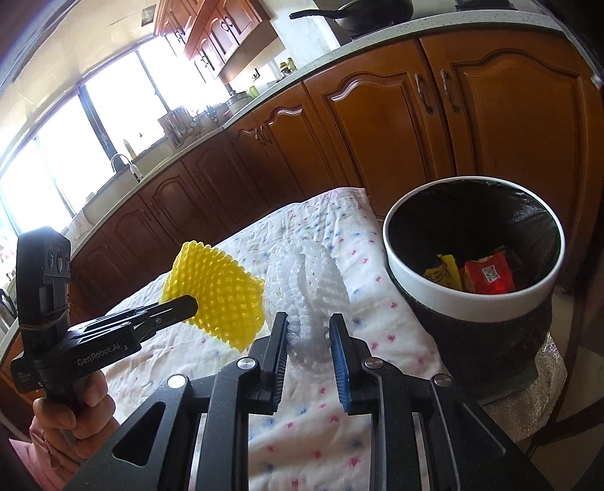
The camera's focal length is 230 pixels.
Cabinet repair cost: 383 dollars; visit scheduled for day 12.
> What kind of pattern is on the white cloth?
The white cloth has a scattered pattern of small pink and blue marks.
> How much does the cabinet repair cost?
The cabinet repair costs 383 dollars.
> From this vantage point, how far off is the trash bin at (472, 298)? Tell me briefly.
In camera coordinates, the trash bin at (472, 298) has a depth of 129 mm.
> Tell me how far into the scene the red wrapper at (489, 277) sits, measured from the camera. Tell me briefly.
Along the camera's viewing axis, the red wrapper at (489, 277) is 166 mm out.
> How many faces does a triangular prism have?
A triangular prism has five faces.
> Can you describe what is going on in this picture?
In a kitchen with wooden cabinets, grippers are near yellow and white foam nets above a patterned cloth, with a lined bin holding some wrappers beside them.
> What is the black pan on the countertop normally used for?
It is normally used for frying or cooking food on a stove.
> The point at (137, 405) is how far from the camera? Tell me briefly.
The point at (137, 405) has a depth from the camera of 218 mm.
